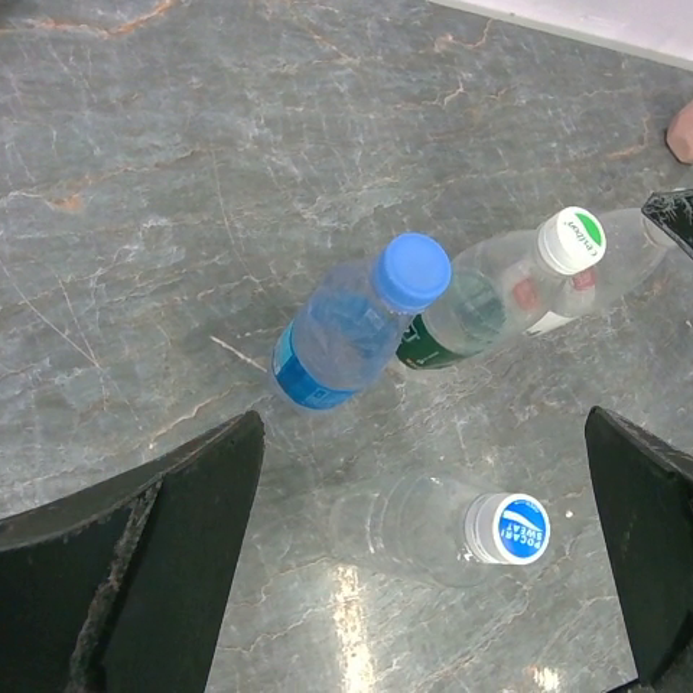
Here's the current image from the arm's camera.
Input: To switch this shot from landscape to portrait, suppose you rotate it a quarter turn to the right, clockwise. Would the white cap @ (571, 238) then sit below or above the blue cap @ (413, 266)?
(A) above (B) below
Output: B
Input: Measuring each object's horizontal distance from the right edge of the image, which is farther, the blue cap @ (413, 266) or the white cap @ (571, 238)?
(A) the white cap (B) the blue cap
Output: B
